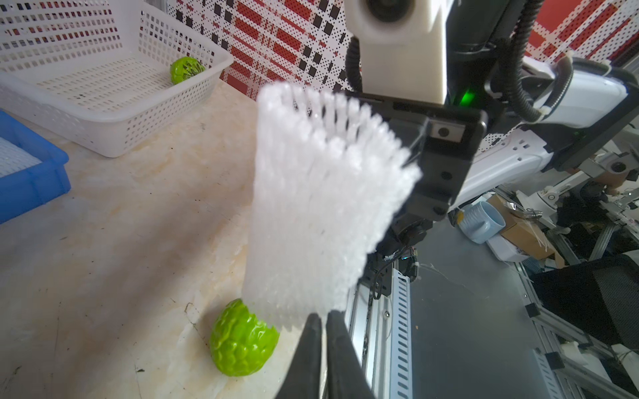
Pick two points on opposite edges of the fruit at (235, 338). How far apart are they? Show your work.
True span ≈ 6.7 cm
Edge pixels: (215, 322), (264, 363)
Apparent span = √((264 - 215)² + (363 - 322)²) = 64 px
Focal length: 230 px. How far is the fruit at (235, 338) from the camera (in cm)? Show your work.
Depth = focal length · true span / apparent span = 230 · 6.7 / 64 = 24.1 cm
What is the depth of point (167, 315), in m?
0.266
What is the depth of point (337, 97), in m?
0.075
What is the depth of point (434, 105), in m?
0.136
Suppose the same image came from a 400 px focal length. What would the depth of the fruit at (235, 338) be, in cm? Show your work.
Depth = focal length · true span / apparent span = 400 · 6.7 / 64 = 41.9 cm
